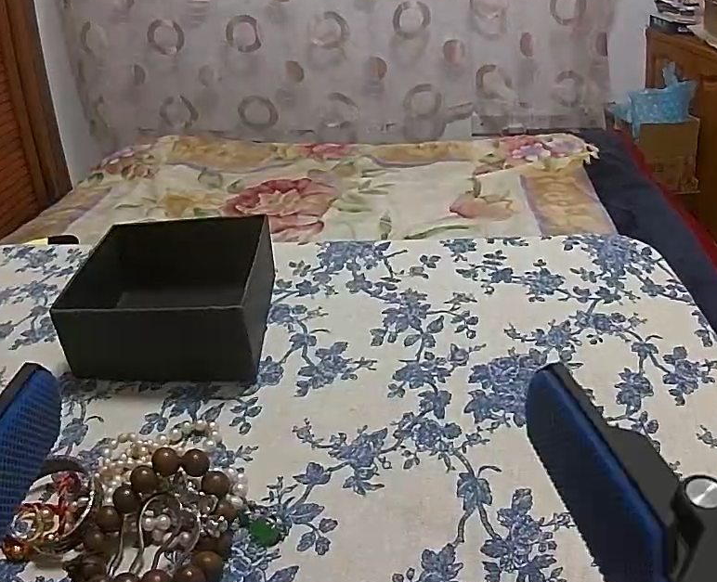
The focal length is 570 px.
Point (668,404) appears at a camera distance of 301 millimeters.
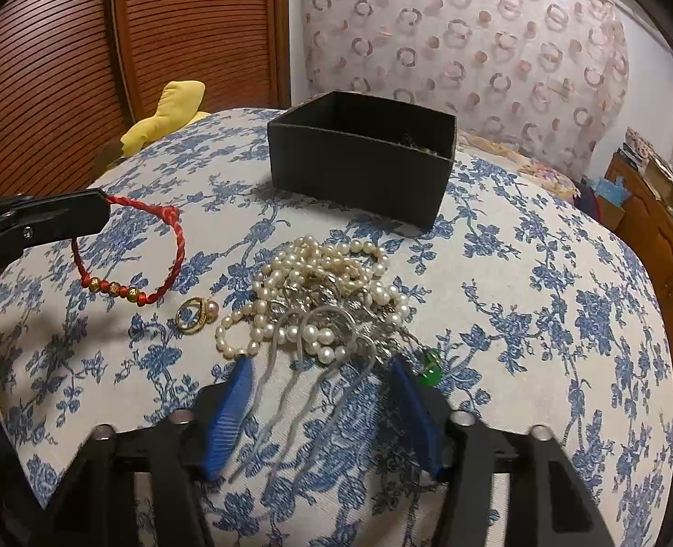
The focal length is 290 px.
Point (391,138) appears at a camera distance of 267 millimeters.
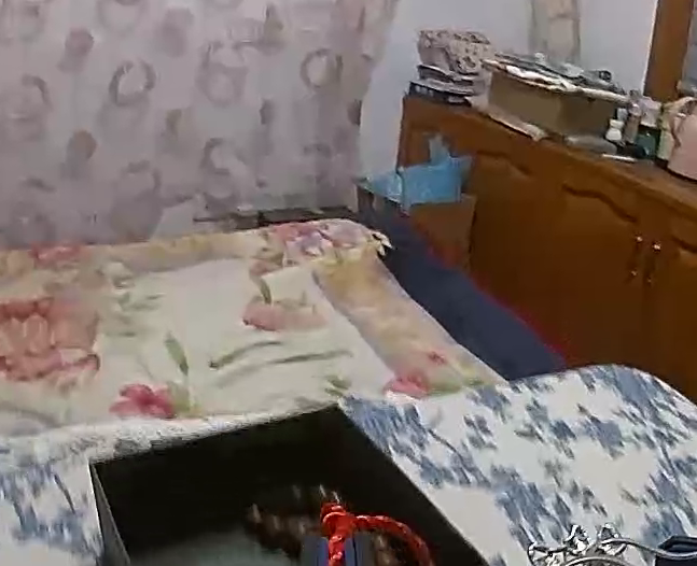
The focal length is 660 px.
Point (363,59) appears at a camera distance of 2163 millimeters.
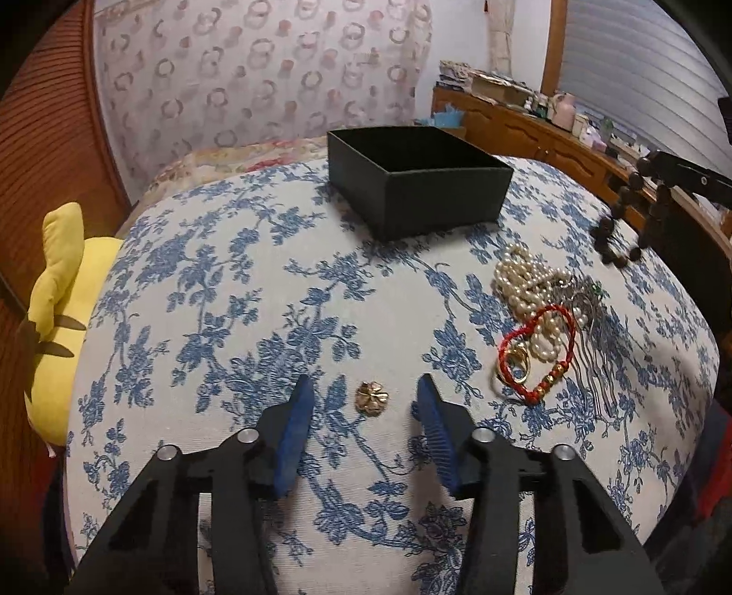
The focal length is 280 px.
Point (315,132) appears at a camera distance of 1814 millimeters.
